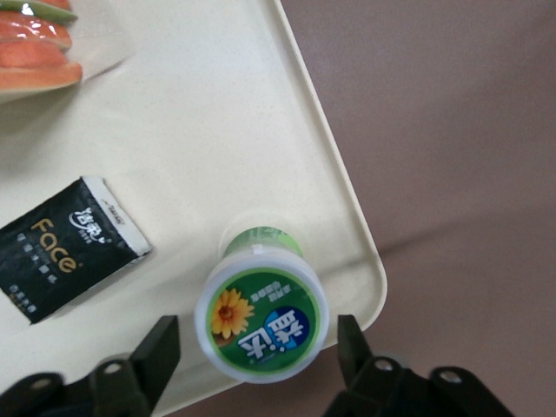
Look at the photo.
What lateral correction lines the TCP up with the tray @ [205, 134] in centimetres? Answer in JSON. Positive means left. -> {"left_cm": 3.7}
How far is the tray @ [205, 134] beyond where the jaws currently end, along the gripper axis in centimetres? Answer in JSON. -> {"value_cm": 6.2}
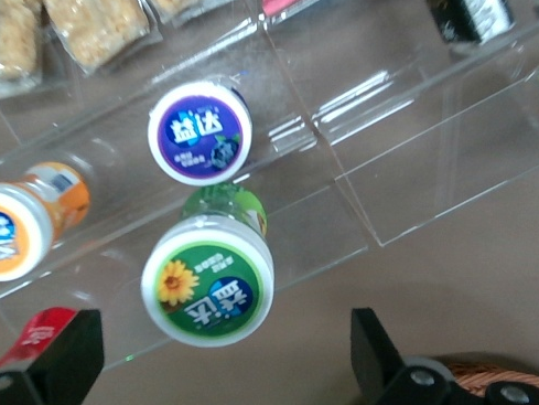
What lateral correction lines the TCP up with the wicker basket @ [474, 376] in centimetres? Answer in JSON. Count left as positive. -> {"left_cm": -21.3}
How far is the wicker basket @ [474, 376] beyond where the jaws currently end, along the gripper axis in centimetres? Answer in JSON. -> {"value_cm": 22.2}
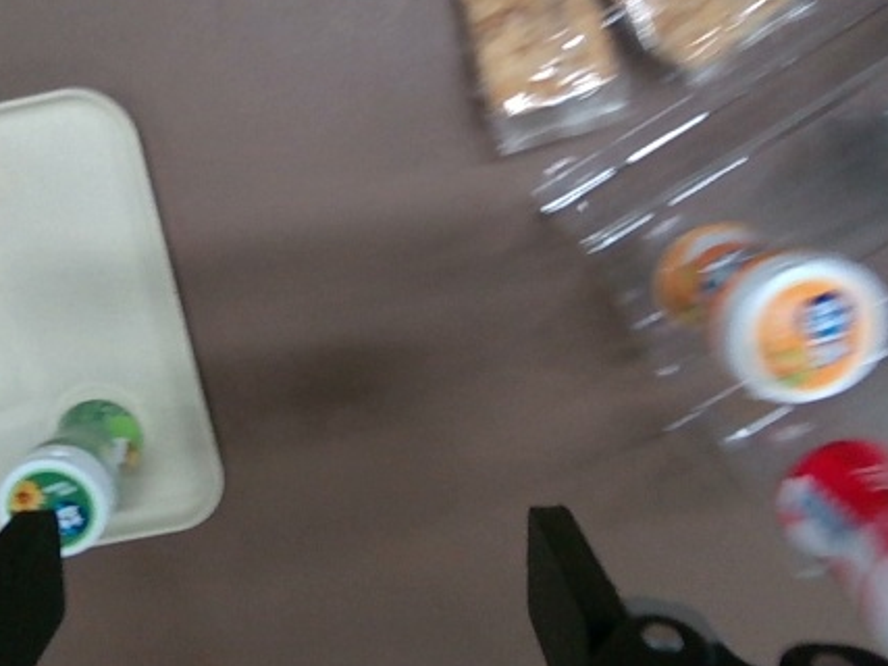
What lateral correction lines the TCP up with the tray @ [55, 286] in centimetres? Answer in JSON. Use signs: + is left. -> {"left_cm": 16.3}
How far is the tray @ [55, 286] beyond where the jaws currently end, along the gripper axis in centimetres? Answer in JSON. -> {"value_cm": 30.6}
